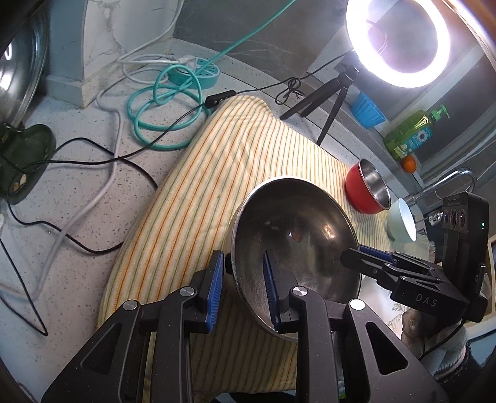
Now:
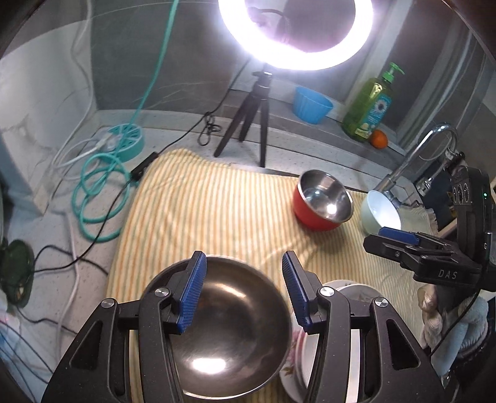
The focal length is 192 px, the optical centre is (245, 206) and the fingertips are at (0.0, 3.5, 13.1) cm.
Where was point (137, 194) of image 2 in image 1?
[217, 116]
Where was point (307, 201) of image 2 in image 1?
[365, 180]
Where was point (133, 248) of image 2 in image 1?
[205, 161]
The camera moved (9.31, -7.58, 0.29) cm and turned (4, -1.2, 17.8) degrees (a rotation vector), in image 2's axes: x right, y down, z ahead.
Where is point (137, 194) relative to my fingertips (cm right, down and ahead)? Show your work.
Same point in image 1: (217, 116)
Lens distortion: too large to triangulate
Estimated depth ≈ 25.4 cm
Right of the camera ≈ -16.1 cm
Down from the camera ≈ -1.7 cm
Offset = (right, down, depth) − fingertips = (-16.1, -1.7, 25.4) − (0.0, 3.5, 13.1) = (-16.1, -5.2, 12.3) cm
If I closed now, would that point be between the fingertips? no
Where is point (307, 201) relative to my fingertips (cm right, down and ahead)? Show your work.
Same point in image 1: (365, 180)
Lens distortion: too large to triangulate
Estimated depth ≈ 26.2 cm
Right of the camera ≈ 8.9 cm
Down from the camera ≈ -0.7 cm
Offset = (right, down, depth) − fingertips = (8.9, -0.7, 26.2) − (0.0, 3.5, 13.1) = (8.9, -4.2, 13.1) cm
If I closed now, would that point be between the fingertips? no
